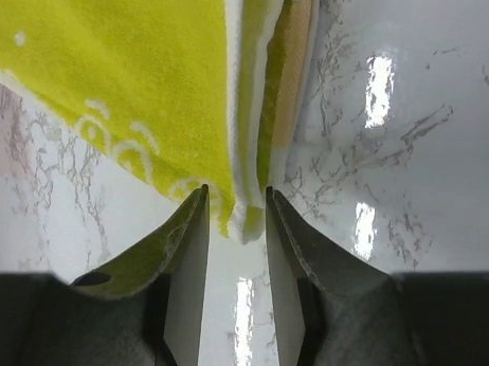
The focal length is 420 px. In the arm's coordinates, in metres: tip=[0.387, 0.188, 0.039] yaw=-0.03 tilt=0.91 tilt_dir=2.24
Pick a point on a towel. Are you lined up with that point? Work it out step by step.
Towel: pixel (127, 11)
Where the gripper would land if lowered straight down: (246, 195)
Offset right in the image ≈ -0.070 m
Offset up in the image ≈ 0.070 m
Image right, in the arm's axes = (cos(yaw), sin(yaw)) = (cos(-0.03), sin(-0.03)) = (1.000, -0.030)
Image up, in the arm's axes = (-sin(yaw), cos(yaw)) = (0.030, 1.000)
Move = offset right * image right + offset up * image up = -0.070 * (1.000, -0.030) + 0.070 * (0.030, 1.000) = (-0.068, 0.072) m
Target = tip + move = (0.387, 0.188) + (-0.068, 0.072) = (0.319, 0.260) m
Length of the move = sqrt((-0.068)^2 + 0.072^2) = 0.099 m
Lined up (within 0.02 m)? 0.099 >= 0.02, so no
